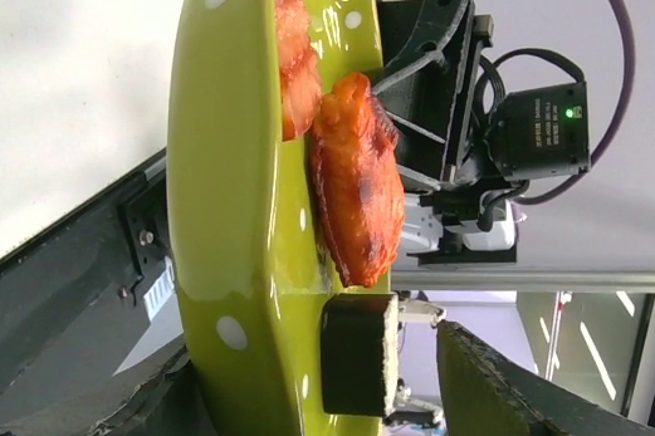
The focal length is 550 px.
need to line the fingers up with the green dotted plate at (x=258, y=283), which way, left or right? Left.
